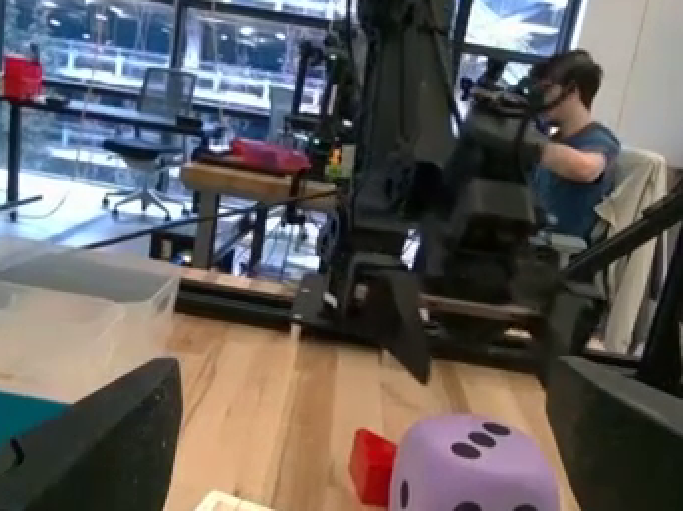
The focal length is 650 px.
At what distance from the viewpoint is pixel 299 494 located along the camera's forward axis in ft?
1.424

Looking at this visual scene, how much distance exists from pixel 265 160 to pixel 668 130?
8.227 feet

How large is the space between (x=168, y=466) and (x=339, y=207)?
610 mm

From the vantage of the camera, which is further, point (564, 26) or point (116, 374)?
point (564, 26)

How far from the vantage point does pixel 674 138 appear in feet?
11.871

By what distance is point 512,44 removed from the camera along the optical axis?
4274 mm

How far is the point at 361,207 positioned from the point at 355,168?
0.047 m

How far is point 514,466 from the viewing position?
360 mm

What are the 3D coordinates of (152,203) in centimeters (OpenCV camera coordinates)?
(-131.2, -35.7, 443.2)

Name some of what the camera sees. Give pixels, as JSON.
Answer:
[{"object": "person", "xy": [576, 118]}]

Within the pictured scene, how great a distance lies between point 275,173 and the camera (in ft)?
7.011

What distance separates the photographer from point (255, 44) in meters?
4.329

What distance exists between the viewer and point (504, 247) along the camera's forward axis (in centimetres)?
46.7

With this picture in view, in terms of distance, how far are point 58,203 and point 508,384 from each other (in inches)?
167.38

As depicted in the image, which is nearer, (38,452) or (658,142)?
(38,452)

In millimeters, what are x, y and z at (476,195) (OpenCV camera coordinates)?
(93, -41, 450)

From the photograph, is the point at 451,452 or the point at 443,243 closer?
the point at 451,452

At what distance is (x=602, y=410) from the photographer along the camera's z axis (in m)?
0.091
